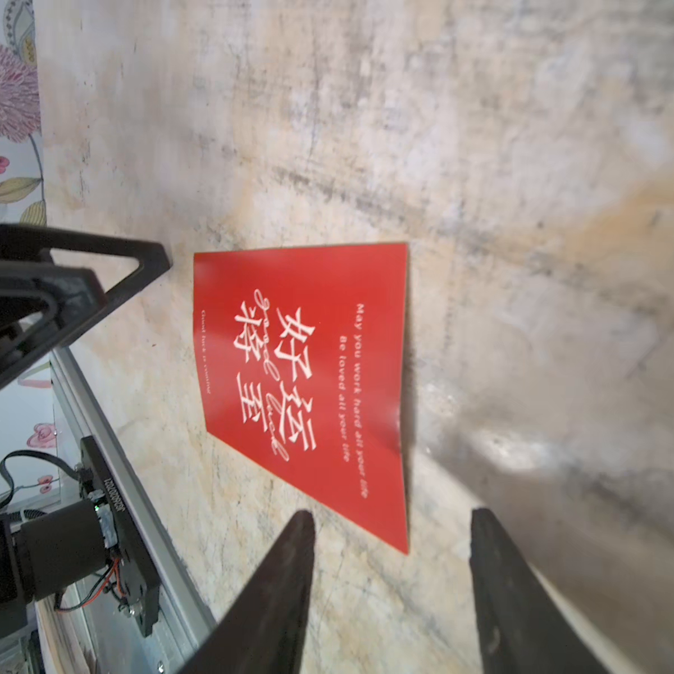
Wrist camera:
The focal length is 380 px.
**Question:** Is the card at [308, 374] left or right of the gripper, and by how much? A rough figure will do.
**Answer:** Left: 3 centimetres

**Question:** From the hand camera, give the card at [308, 374]'s vertical offset from the gripper centerline. A rough figure will do.
**Answer:** Up: 1 centimetre

**Question:** How far does the TCP still need to travel forward to reach the level of the card at [308, 374]? A rough figure will do.
**Answer:** 5 centimetres

